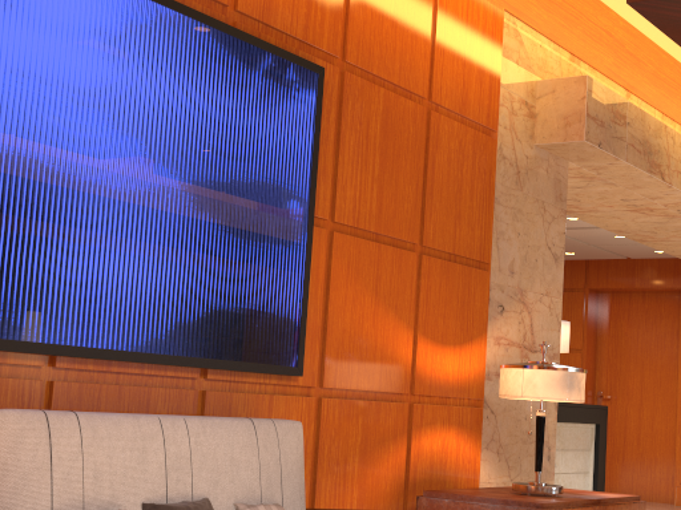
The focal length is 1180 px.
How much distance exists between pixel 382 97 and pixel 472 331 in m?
1.53

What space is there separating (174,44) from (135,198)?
26.3 inches

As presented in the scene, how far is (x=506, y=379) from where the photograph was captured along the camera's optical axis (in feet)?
20.0

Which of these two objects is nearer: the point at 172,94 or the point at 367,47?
the point at 172,94

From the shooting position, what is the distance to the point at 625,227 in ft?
34.4

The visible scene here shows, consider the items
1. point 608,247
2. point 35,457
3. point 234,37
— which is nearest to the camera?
point 35,457

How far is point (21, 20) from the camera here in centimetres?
418

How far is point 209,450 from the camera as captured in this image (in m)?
4.56

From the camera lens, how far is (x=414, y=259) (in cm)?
626

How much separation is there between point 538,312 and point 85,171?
3869mm

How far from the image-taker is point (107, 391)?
4527 millimetres

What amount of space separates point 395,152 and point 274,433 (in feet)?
6.13

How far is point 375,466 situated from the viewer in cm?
594

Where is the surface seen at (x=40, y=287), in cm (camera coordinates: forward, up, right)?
(422, -11, -105)

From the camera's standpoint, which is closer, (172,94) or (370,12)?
(172,94)

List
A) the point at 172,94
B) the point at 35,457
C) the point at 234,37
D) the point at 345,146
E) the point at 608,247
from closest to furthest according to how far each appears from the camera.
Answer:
the point at 35,457, the point at 172,94, the point at 234,37, the point at 345,146, the point at 608,247

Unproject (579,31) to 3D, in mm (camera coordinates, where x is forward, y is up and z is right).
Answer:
(8048, 1546, 1647)

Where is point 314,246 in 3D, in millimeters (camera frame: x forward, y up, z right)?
(5569, 41, -120)

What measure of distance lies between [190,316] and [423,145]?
204cm

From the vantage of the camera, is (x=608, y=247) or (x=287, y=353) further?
(x=608, y=247)

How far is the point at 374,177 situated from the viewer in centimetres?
598

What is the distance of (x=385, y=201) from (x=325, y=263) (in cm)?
60

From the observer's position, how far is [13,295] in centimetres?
413
